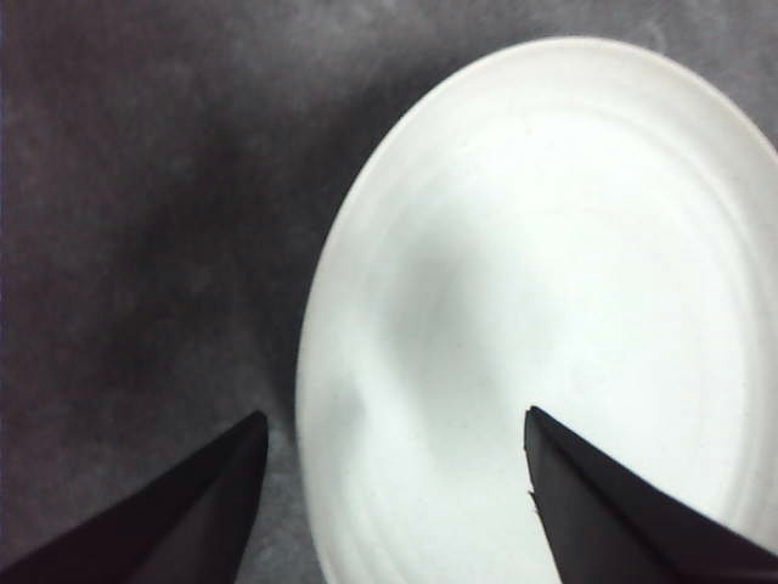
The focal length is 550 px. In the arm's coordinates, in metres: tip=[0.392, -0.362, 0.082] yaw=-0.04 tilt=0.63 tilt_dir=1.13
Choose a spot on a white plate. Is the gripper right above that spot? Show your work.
White plate: pixel (552, 242)
Where the gripper would land: (368, 423)
Offset right in the picture ~ 0.065 m
Offset up in the picture ~ 0.060 m
Picture right, in the arm's axes = (cos(yaw), sin(yaw)) = (cos(-0.04), sin(-0.04)) = (0.999, -0.040)
Picture up, in the arm's axes = (-sin(yaw), cos(yaw)) = (0.040, 0.999)
Move = offset right * picture right + offset up * picture up = 0.065 * (0.999, -0.040) + 0.060 * (0.040, 0.999) = (0.067, 0.057) m
Goal = tip + move = (0.392, -0.362) + (0.067, 0.057) = (0.459, -0.305) m
Length of the move = sqrt(0.067**2 + 0.057**2) = 0.088 m
Lined up (within 0.02 m)? 0.088 >= 0.02, so no
